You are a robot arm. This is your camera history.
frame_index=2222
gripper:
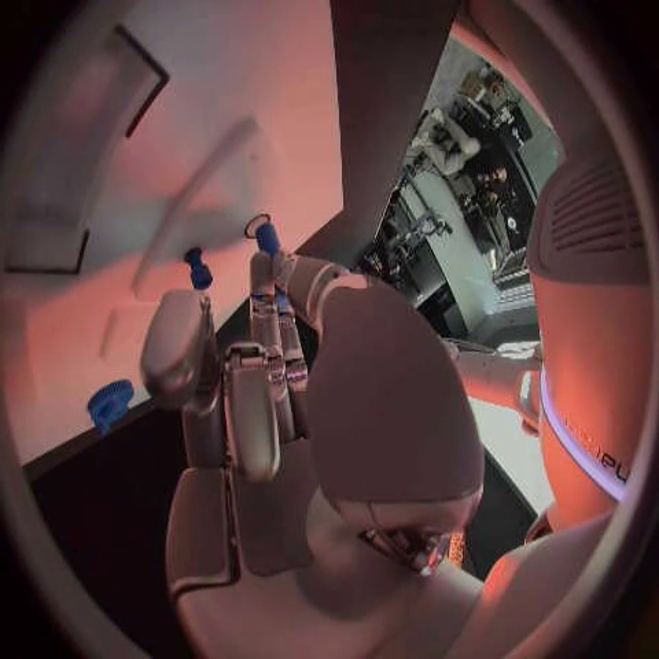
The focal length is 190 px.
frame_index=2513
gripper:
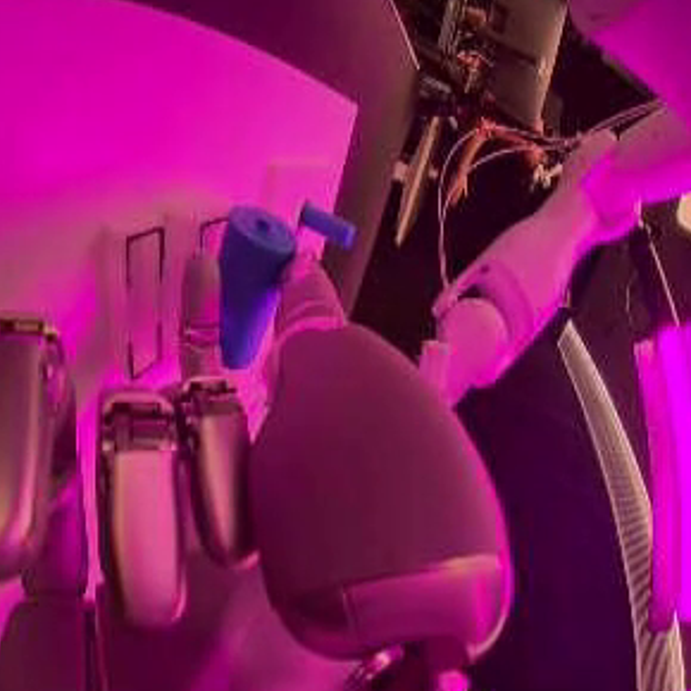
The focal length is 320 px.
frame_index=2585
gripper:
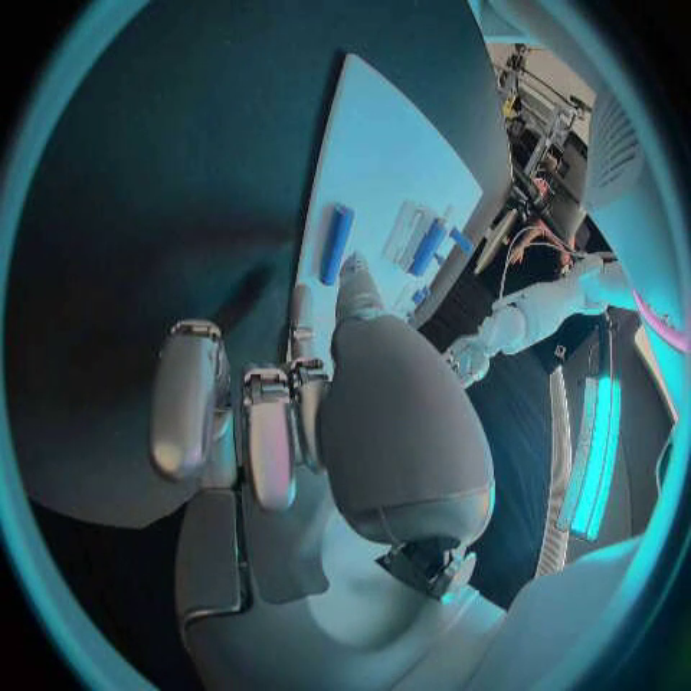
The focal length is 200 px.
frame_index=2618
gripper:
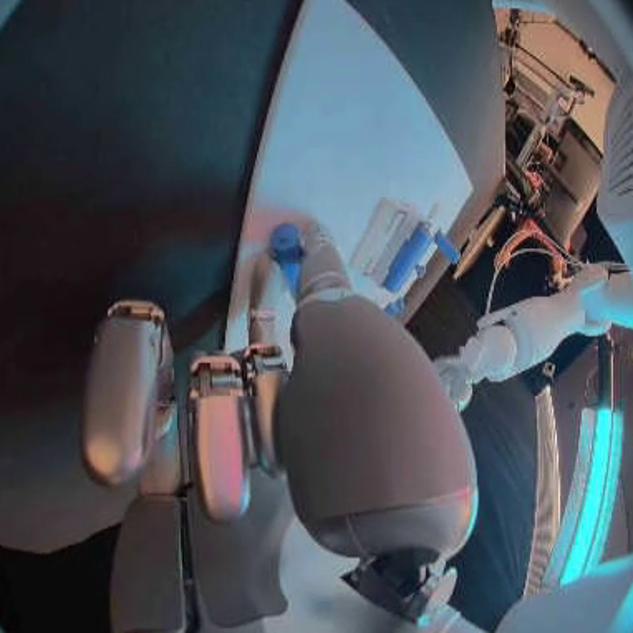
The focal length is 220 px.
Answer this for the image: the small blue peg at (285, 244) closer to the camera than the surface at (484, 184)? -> yes
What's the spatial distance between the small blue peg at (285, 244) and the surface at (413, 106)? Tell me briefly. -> That's roughly 11.1 centimetres.
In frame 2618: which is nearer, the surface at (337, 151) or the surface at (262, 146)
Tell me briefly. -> Should be the surface at (262, 146).
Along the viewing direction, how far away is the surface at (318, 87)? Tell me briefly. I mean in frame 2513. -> Roughly 20.8 centimetres from the viewpoint.
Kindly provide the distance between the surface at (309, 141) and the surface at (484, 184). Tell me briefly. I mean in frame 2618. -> ~47.8 centimetres
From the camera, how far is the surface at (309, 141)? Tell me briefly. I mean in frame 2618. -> I'd say 9.0 centimetres.
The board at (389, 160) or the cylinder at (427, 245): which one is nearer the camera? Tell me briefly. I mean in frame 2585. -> The board is closer to the camera.
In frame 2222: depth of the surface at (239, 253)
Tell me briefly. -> Close to 14.3 centimetres.
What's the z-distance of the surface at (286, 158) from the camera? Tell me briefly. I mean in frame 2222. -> 9.8 centimetres, roughly.
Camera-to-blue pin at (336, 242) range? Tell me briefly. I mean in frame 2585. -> The camera is 12.6 centimetres from the blue pin at (336, 242).
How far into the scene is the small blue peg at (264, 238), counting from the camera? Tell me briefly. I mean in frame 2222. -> 12.1 centimetres or so.
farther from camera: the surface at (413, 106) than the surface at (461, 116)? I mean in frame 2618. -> no
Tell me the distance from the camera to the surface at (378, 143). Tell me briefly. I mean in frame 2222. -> The surface at (378, 143) sits about 14.5 centimetres away.
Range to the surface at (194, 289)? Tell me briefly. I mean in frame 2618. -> Around 10.0 centimetres.
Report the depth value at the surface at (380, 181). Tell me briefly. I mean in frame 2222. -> Around 22.7 centimetres.
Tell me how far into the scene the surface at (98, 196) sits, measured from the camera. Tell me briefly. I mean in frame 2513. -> 8.3 centimetres or so.
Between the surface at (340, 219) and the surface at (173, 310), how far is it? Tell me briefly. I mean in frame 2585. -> Roughly 11.2 centimetres.
